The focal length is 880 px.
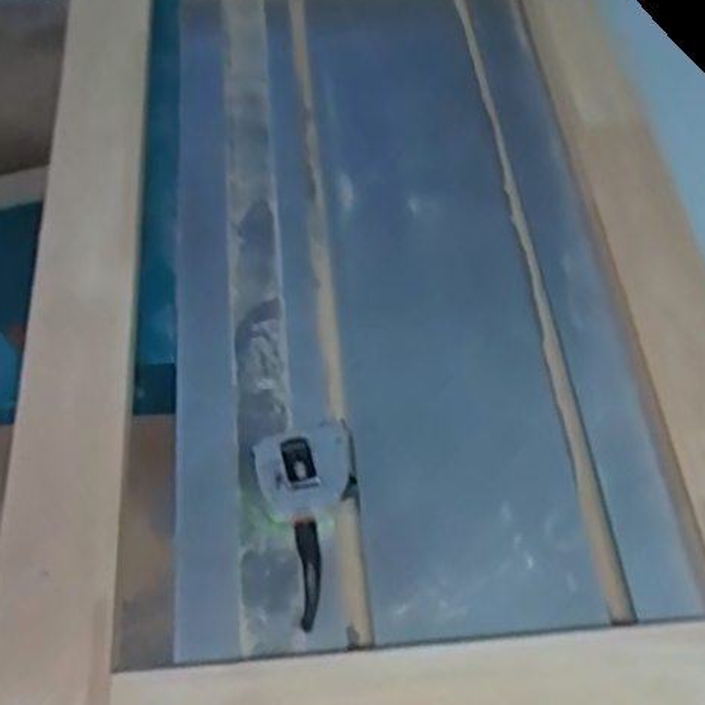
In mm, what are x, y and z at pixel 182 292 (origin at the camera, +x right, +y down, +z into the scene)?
(-126, -43, 661)

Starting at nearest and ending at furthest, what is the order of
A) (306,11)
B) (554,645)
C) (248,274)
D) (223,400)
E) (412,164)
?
(554,645)
(223,400)
(248,274)
(412,164)
(306,11)

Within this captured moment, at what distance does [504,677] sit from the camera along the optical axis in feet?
1.598

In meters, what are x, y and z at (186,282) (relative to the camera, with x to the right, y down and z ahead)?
(-0.122, -0.051, 0.663)

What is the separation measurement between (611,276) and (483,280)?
96 millimetres

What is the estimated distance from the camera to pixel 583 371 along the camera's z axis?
629 millimetres

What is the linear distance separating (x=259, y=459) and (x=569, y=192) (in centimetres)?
34.8

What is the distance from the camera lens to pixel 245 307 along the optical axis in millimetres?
646

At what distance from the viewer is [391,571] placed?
53.1cm

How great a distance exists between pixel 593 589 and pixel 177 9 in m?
0.639

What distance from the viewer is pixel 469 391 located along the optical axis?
62.1cm

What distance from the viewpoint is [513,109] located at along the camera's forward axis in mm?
792

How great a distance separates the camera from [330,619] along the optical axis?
1.711ft

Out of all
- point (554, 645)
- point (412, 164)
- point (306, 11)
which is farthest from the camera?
point (306, 11)

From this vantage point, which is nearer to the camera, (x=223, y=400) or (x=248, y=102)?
(x=223, y=400)

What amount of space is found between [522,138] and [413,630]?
1.453 feet

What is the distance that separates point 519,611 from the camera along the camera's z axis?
517 mm

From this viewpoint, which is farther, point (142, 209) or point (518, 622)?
point (142, 209)

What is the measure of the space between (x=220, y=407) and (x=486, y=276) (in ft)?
0.756

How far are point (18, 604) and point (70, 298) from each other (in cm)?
22.0

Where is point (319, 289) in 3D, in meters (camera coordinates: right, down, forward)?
(-0.024, -0.047, 0.671)

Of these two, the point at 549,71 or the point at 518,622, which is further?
the point at 549,71

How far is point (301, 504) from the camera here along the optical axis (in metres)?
0.537
